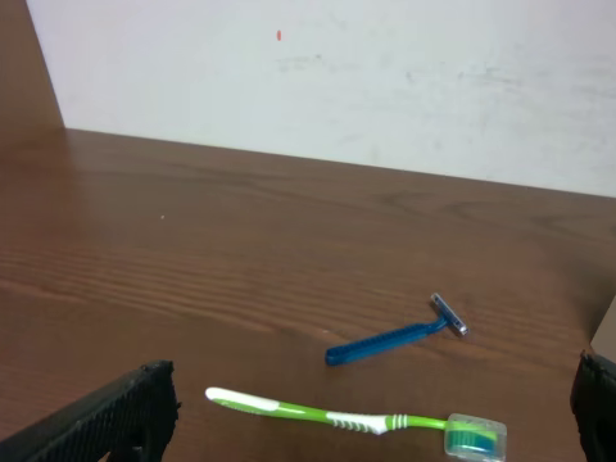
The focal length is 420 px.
1. What is the separation between the fingertips and the green toothbrush at <475, 435>, in cm?
around 19.4 cm
2. After going 30 cm forward, am I still short of the blue razor at <344, 353>? Reply YES or NO.
NO
3. In which direction and by how much should the end effector translate sideways to align with the blue razor at <344, 353>, in cm?
left by 1.4 cm
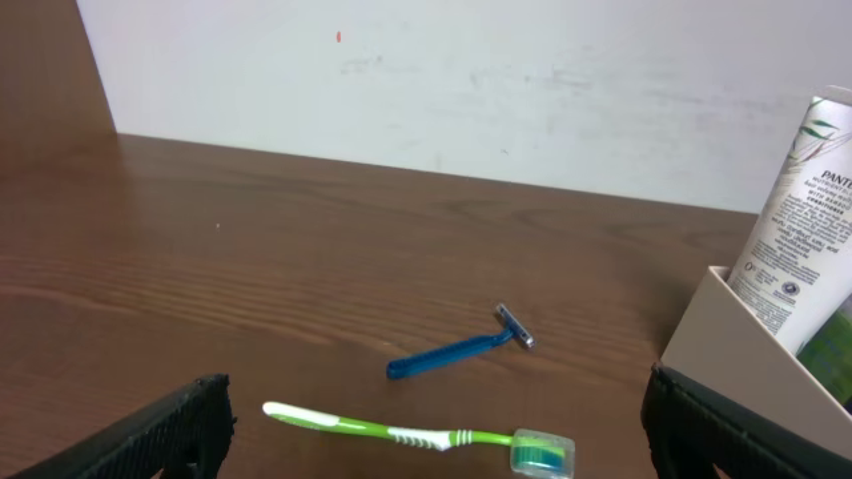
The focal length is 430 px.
4. What is the separation between the fingertips and the white tube at <791, 273>, in cm?
around 25.4 cm
5. After going 7 cm forward, am I still short of the green toothbrush at <542, 451>? Reply YES or NO.
YES
6. In which direction and by how much should the end effector translate sideways to align with the green toothbrush at <542, 451>, in cm?
right by 6.8 cm
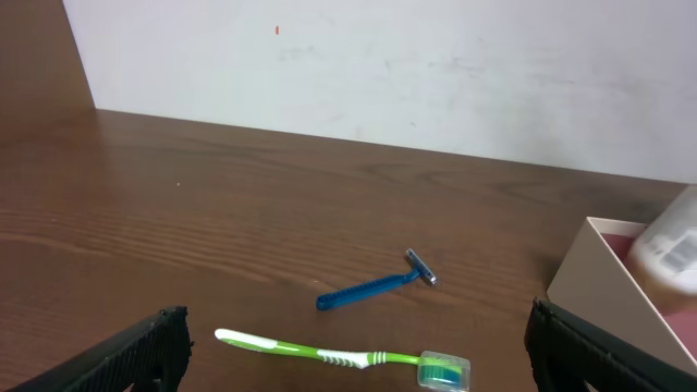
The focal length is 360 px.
7. What is the separation between the fingertips and the blue razor at <356, 293>, in cm?
around 22.7 cm
8. After going 20 cm forward, am I still short of the green toothbrush at <443, 369>? Reply YES or NO.
NO
9. In which direction and by how much should the end effector translate sideways to align with the green toothbrush at <443, 369>, in cm?
right by 6.8 cm
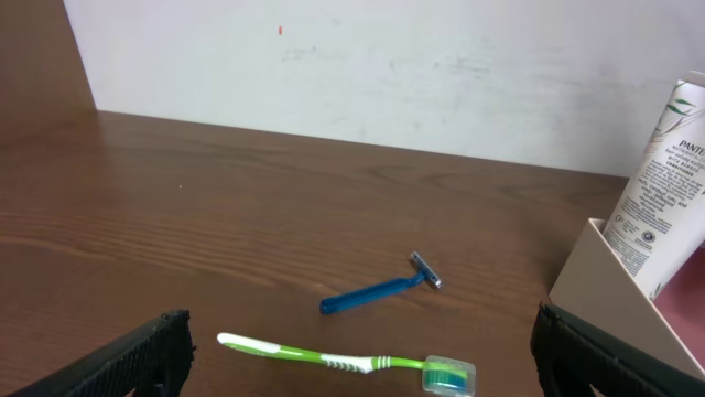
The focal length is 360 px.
10. What is the separation between the fingertips and the white tube at <654, 229>, in cm?
around 25.5 cm
11. After going 40 cm forward, am I still short of the blue razor at <356, 298>? Reply YES or NO.
NO
12. In which direction and by how much should the end effector translate sideways to align with the green toothbrush at <448, 374>, in cm?
right by 6.8 cm
